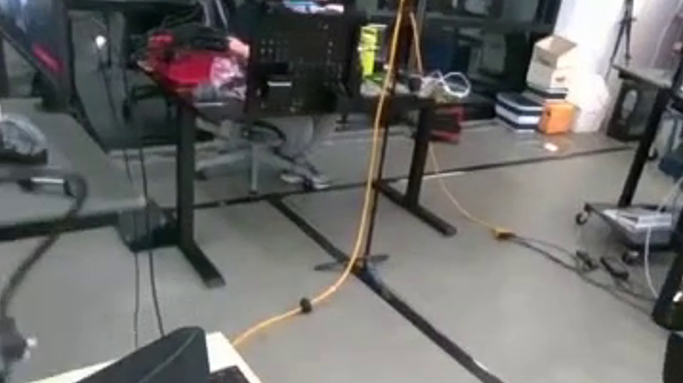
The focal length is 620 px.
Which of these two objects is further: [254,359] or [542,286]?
[542,286]

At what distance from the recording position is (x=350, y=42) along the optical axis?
8.377 ft

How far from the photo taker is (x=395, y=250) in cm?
317.3

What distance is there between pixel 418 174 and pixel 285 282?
1220 millimetres

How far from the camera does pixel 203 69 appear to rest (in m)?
2.664

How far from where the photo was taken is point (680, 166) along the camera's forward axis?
3.605 metres

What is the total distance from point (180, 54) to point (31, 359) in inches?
52.78

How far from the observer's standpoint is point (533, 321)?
2714 mm

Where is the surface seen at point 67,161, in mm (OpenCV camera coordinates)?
(-511, -54, 1215)

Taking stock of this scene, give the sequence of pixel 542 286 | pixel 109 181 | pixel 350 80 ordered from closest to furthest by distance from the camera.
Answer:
1. pixel 109 181
2. pixel 350 80
3. pixel 542 286

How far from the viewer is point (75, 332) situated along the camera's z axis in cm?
226.9

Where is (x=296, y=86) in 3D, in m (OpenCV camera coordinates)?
(-0.168, -0.405, 2.487)

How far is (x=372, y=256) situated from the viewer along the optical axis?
3043 millimetres

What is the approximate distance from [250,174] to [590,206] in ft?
6.670

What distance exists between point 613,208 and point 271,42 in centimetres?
238.4

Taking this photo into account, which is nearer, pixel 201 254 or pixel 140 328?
pixel 140 328

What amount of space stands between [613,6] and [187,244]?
428.8 centimetres

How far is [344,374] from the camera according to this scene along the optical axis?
7.317 feet

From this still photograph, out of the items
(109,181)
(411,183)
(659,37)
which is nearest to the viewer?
(109,181)

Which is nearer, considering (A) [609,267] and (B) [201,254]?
(B) [201,254]

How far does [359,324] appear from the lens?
252.4 centimetres

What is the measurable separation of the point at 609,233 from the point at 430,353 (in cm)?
188.7

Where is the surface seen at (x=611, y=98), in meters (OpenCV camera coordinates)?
(2.516, -0.870, 5.649)
